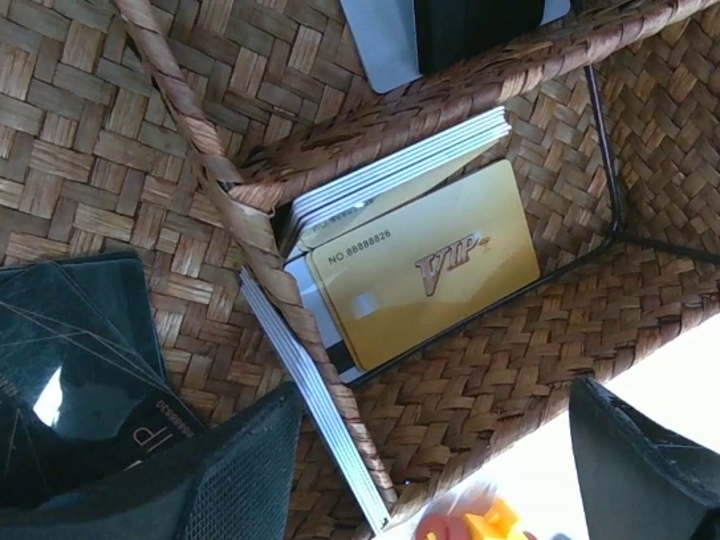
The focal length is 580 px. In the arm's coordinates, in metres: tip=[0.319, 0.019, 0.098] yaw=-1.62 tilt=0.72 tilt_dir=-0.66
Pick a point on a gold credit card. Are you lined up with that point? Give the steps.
Gold credit card: pixel (427, 264)
Where the gripper would land if lowered straight down: (342, 312)
Error right in the image ≈ 0.035 m
Error up in the image ≈ 0.016 m
Image right, in the arm's axes = (cos(yaw), sin(yaw)) = (cos(-1.62), sin(-1.62)) = (-0.049, -0.999)
Image up, in the arm's axes = (-sin(yaw), cos(yaw)) = (0.999, -0.049)
Move = error right * image right + error up * image up = 0.035 * (-0.049, -0.999) + 0.016 * (0.999, -0.049) = (0.014, -0.036) m
New position = tip + move = (0.319, 0.019) + (0.014, -0.036) = (0.333, -0.017) m
Length of the move = sqrt(0.014^2 + (-0.036)^2) = 0.039 m
Lined up (within 0.02 m)? 0.039 >= 0.02, so no
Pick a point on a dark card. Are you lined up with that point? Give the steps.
Dark card: pixel (25, 374)
Where the gripper would land if lowered straight down: (342, 312)
Error right in the image ≈ -0.104 m
Error up in the image ≈ -0.008 m
Image right, in the arm's axes = (cos(yaw), sin(yaw)) = (cos(-1.62), sin(-1.62)) = (-0.049, -0.999)
Image up, in the arm's axes = (-sin(yaw), cos(yaw)) = (0.999, -0.049)
Move = error right * image right + error up * image up = -0.104 * (-0.049, -0.999) + (-0.008) * (0.999, -0.049) = (-0.003, 0.104) m
New position = tip + move = (0.319, 0.019) + (-0.003, 0.104) = (0.316, 0.123) m
Length of the move = sqrt((-0.003)^2 + 0.104^2) = 0.104 m
Lined up (within 0.02 m)? 0.104 >= 0.02, so no
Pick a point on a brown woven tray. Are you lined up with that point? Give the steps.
Brown woven tray: pixel (29, 158)
Where the gripper would land if lowered straight down: (342, 312)
Error right in the image ≈ -0.091 m
Error up in the image ≈ 0.058 m
Image right, in the arm's axes = (cos(yaw), sin(yaw)) = (cos(-1.62), sin(-1.62)) = (-0.049, -0.999)
Image up, in the arm's axes = (-sin(yaw), cos(yaw)) = (0.999, -0.049)
Move = error right * image right + error up * image up = -0.091 * (-0.049, -0.999) + 0.058 * (0.999, -0.049) = (0.062, 0.088) m
New position = tip + move = (0.319, 0.019) + (0.062, 0.088) = (0.381, 0.107) m
Length of the move = sqrt(0.062^2 + 0.088^2) = 0.108 m
Lined up (within 0.02 m)? 0.108 >= 0.02, so no
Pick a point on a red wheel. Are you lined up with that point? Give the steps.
Red wheel: pixel (443, 538)
Where the gripper would land if lowered straight down: (342, 312)
Error right in the image ≈ 0.037 m
Error up in the image ≈ -0.105 m
Image right, in the arm's axes = (cos(yaw), sin(yaw)) = (cos(-1.62), sin(-1.62)) = (-0.049, -0.999)
Image up, in the arm's axes = (-sin(yaw), cos(yaw)) = (0.999, -0.049)
Move = error right * image right + error up * image up = 0.037 * (-0.049, -0.999) + (-0.105) * (0.999, -0.049) = (-0.107, -0.032) m
New position = tip + move = (0.319, 0.019) + (-0.107, -0.032) = (0.212, -0.013) m
Length of the move = sqrt((-0.107)^2 + (-0.032)^2) = 0.112 m
Lined up (within 0.02 m)? 0.112 >= 0.02, so no
